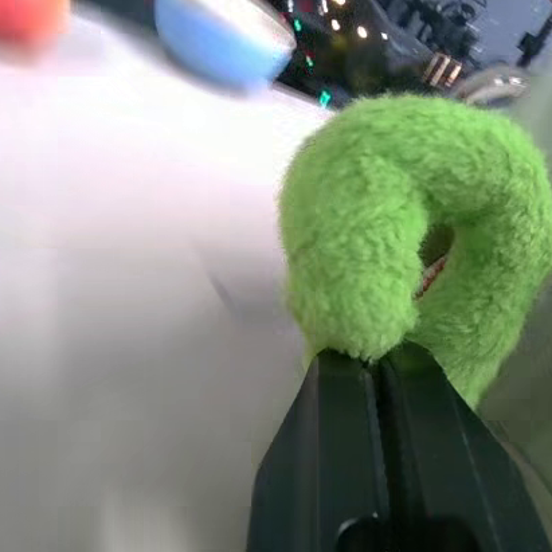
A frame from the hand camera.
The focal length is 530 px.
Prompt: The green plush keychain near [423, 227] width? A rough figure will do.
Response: Maybe 5 cm.

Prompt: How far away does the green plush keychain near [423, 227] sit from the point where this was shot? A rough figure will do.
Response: Maybe 8 cm.

